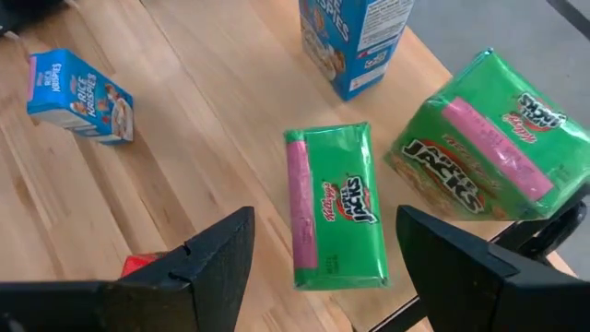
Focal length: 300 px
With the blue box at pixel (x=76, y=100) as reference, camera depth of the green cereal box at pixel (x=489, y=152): closer.
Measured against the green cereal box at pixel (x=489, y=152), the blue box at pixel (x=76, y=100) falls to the left in the image.
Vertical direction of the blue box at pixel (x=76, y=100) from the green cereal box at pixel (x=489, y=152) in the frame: up
